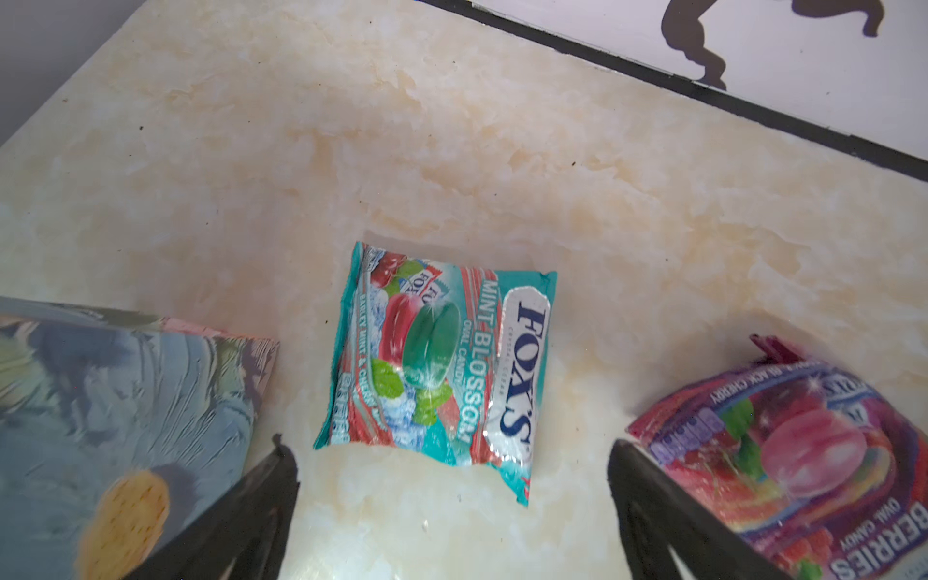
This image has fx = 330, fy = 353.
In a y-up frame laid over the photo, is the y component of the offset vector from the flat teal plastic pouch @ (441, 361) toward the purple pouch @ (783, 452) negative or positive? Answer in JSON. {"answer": "negative"}
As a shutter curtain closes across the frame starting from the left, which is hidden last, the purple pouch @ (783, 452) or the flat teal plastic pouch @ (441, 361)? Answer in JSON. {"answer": "the purple pouch"}
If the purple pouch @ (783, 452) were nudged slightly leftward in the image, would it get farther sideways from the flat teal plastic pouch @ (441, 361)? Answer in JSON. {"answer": "no"}
